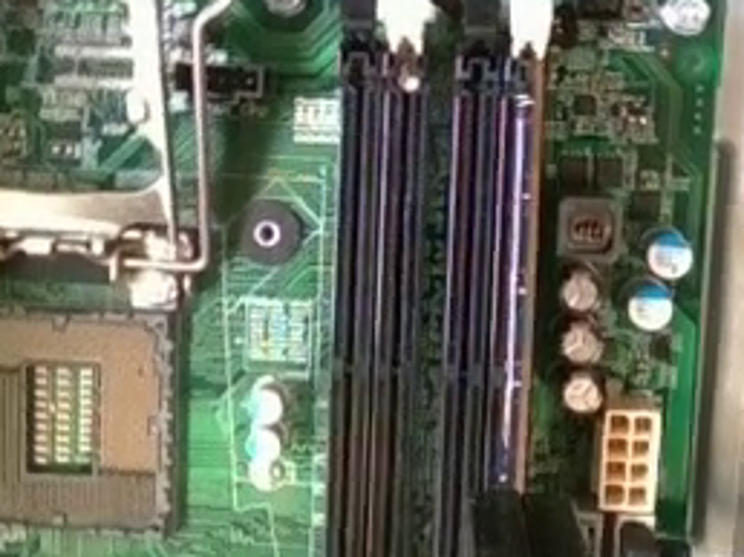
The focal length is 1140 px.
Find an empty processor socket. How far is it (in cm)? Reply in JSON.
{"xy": [53, 376], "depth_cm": 21.4}
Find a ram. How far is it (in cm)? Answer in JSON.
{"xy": [520, 269], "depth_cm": 19.6}
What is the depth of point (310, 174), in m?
0.210
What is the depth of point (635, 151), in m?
0.208
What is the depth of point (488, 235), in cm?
20.4
